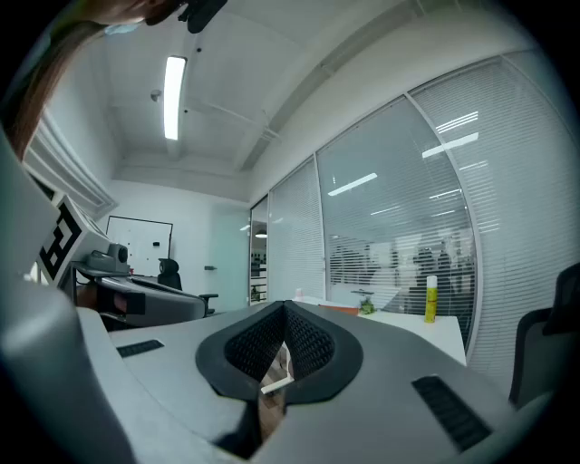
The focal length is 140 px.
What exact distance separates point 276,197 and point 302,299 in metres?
1.50

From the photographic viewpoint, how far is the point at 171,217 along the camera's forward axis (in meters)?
2.00

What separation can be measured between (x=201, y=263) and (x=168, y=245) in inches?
25.59

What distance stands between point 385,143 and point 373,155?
135 mm

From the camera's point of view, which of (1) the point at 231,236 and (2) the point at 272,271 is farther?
(1) the point at 231,236

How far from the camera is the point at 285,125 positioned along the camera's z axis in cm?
210.7

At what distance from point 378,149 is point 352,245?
0.80 meters

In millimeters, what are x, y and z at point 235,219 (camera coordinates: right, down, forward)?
(-1111, -237, 2660)

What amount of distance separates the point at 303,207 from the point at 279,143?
1467 mm

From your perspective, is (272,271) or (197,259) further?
(197,259)

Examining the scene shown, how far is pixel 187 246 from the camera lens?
6.804 ft

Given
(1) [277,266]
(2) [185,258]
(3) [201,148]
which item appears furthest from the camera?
(3) [201,148]

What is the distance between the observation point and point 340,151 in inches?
46.91

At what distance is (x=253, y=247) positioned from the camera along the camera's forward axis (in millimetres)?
2741

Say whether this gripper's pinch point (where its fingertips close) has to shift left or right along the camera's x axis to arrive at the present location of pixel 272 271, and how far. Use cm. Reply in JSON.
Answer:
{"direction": "left", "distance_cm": 24.4}

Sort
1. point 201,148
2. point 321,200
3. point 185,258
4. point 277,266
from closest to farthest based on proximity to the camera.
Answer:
1. point 321,200
2. point 277,266
3. point 185,258
4. point 201,148

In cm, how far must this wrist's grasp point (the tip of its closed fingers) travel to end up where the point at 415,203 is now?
100.6

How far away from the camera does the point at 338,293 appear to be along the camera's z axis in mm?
1055

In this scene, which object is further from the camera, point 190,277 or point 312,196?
point 190,277

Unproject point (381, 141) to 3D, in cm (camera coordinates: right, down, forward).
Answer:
(73.1, -72.0, 86.4)

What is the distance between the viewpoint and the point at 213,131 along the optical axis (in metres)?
2.08

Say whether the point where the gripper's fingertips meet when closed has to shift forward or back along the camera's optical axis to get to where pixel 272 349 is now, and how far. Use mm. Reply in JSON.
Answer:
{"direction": "back", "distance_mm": 27}

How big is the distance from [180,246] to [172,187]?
115.1cm

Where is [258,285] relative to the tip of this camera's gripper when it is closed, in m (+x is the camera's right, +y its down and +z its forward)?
(-0.631, 1.061, 2.546)

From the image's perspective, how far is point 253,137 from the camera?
7.205ft

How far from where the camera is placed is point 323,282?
1164 mm

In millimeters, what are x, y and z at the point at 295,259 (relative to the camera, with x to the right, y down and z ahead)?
(67, 320, 1527)
